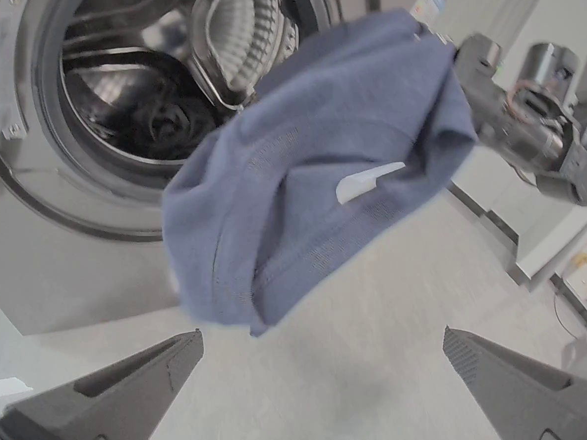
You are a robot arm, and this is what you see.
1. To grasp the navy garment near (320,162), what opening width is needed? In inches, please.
3.9 inches.
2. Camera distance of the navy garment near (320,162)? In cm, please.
14.8 centimetres.
